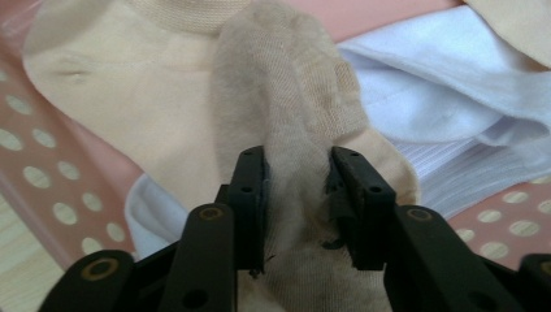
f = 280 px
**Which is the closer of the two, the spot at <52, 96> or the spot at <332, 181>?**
spot at <332, 181>

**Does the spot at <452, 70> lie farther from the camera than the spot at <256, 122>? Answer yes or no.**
Yes

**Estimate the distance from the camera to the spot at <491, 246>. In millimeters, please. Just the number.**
115

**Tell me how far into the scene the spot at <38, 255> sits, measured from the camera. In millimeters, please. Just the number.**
133

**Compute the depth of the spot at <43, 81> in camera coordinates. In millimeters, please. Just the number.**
118

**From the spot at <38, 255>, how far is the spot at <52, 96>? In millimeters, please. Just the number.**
76

